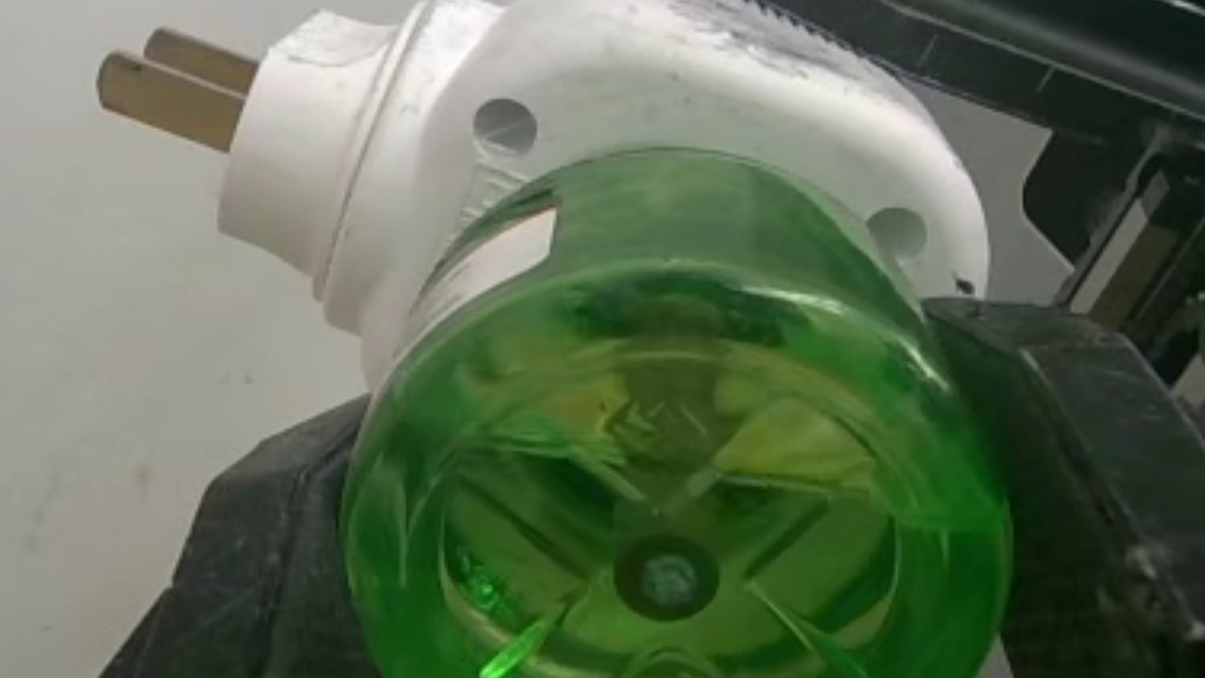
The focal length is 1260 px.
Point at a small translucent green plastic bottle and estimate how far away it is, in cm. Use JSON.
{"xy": [679, 529], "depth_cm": 8.4}
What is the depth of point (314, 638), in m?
0.075
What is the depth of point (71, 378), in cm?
29.0
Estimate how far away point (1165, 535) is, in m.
0.066
